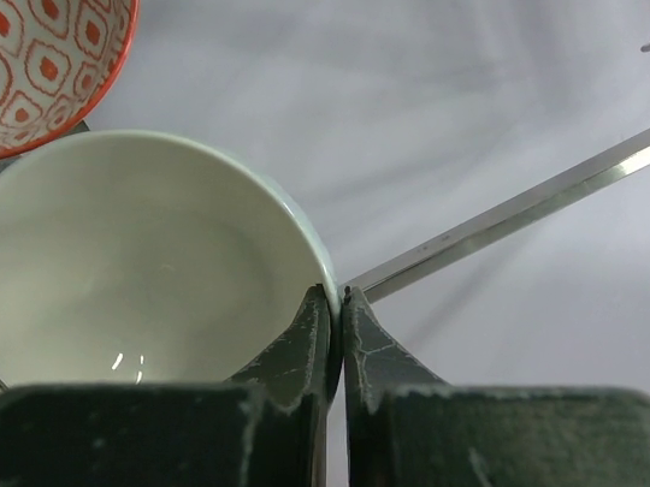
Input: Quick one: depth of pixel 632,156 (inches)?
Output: Depth: 8.9 in.
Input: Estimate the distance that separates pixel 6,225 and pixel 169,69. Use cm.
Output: approx 16.9 cm
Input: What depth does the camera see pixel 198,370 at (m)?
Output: 0.166 m.
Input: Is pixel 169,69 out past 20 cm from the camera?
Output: Yes.
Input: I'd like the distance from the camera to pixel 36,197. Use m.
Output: Maybe 0.133 m.
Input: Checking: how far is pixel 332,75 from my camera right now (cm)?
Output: Looks like 27.4 cm.
